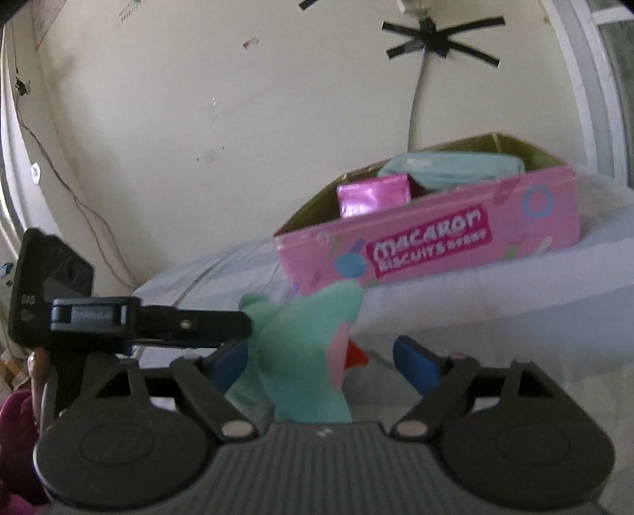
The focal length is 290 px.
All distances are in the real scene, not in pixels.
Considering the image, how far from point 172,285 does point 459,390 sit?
2.121 feet

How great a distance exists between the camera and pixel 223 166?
57.7cm

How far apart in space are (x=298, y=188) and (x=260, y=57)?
27.9 cm

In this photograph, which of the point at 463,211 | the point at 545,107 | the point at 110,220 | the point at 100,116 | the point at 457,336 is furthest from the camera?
the point at 110,220

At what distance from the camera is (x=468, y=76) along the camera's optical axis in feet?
1.281

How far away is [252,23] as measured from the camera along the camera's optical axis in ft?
1.341

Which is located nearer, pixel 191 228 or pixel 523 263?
pixel 523 263

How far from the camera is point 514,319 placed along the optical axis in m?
0.165

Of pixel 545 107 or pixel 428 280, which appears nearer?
pixel 428 280

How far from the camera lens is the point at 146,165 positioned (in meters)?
0.611

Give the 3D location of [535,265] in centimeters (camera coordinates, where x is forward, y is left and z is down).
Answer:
(19.6, -16.9, -0.5)

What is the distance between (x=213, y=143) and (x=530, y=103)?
63.5 centimetres

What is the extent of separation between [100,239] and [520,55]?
1.203 meters

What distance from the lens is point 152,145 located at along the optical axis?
58.0 centimetres

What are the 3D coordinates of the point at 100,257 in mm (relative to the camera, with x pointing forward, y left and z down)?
(781, 745, -47)

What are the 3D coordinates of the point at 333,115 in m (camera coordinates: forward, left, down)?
(0.483, -0.014, -0.280)

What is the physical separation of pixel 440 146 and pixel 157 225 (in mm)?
692

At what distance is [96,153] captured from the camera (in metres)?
0.618

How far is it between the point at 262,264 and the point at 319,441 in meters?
0.417

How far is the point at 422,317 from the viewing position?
20.6cm

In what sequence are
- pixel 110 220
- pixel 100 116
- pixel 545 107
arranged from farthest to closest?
pixel 110 220, pixel 100 116, pixel 545 107

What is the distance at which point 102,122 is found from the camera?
0.566 meters
